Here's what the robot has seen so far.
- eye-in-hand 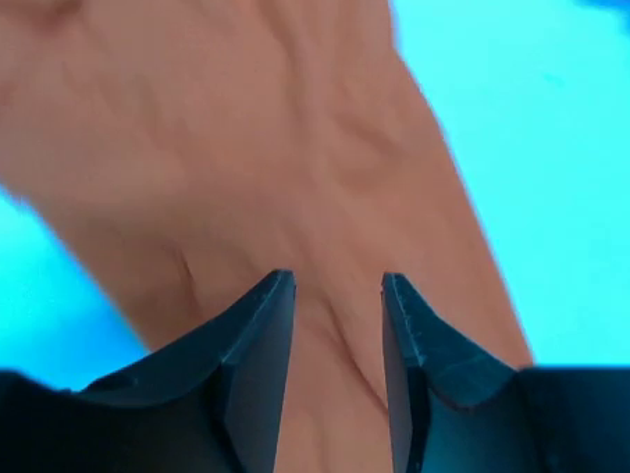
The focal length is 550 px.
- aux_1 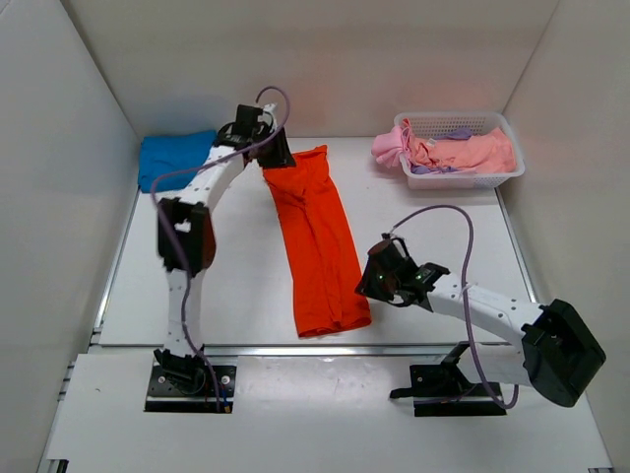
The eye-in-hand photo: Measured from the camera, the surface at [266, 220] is 27 cm away.
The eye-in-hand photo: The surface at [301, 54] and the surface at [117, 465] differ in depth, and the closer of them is the surface at [117, 465].
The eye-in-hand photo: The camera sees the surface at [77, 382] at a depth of 25 cm.
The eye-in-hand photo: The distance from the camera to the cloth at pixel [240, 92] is 26 cm.
